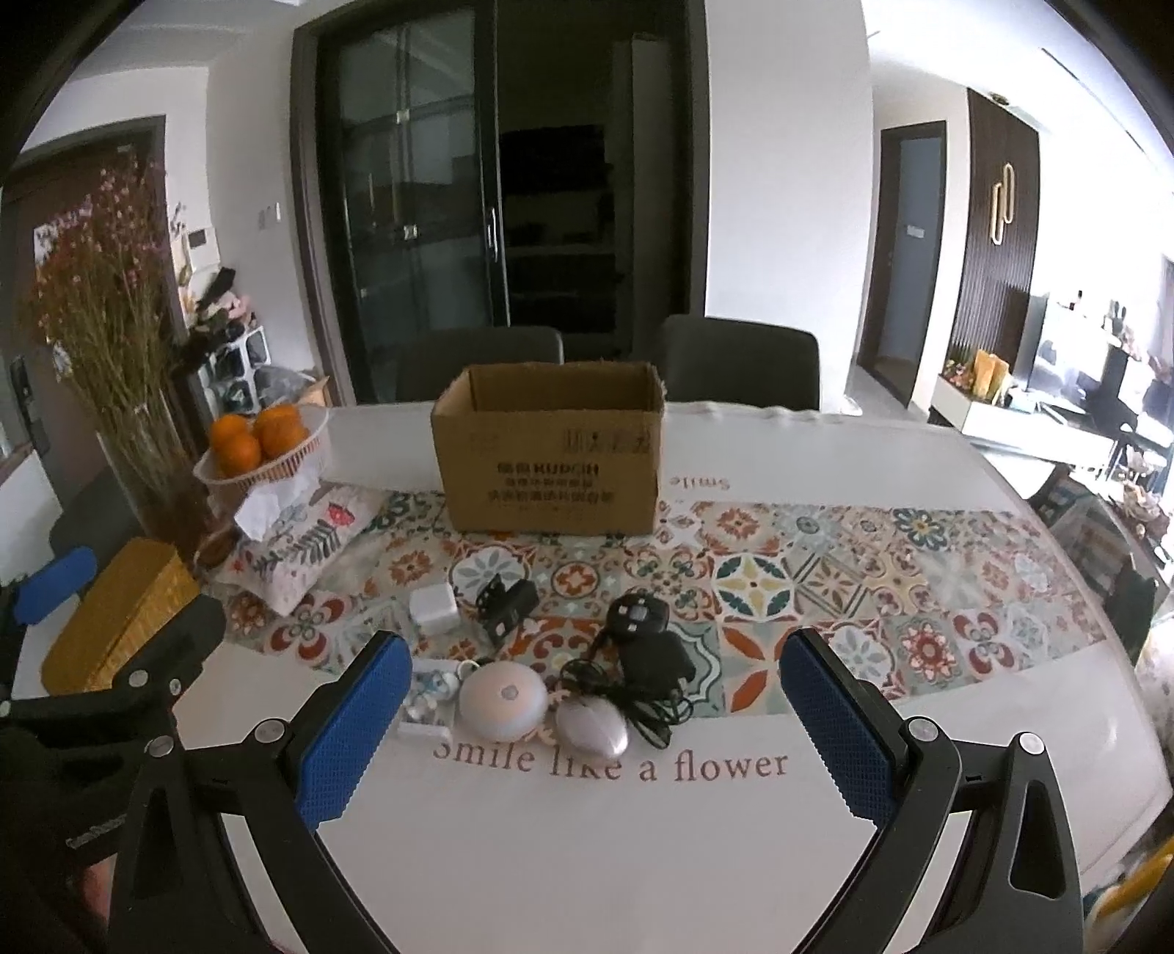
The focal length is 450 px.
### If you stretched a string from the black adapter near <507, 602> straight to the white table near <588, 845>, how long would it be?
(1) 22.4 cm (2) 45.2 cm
(1)

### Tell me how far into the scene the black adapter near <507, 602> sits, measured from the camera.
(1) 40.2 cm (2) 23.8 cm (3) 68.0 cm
(1)

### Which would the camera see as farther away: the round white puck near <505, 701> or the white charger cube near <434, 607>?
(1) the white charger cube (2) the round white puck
(1)

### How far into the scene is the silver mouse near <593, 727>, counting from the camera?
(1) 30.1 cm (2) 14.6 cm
(1)

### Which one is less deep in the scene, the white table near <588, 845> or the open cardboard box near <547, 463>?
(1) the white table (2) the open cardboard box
(1)

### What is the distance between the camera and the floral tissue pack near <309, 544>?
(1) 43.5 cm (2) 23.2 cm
(1)

